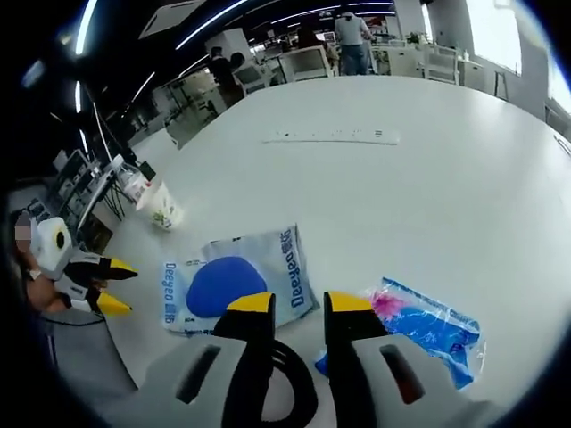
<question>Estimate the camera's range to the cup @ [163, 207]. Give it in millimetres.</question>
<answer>267 millimetres.</answer>
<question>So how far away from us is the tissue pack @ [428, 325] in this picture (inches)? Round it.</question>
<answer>4 inches.</answer>
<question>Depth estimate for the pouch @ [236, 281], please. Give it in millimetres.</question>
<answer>189 millimetres.</answer>
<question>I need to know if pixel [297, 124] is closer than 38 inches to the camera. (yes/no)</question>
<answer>Yes.</answer>
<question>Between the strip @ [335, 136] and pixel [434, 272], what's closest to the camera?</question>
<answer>Pixel [434, 272].</answer>
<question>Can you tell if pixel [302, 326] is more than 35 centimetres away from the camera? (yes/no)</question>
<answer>No.</answer>
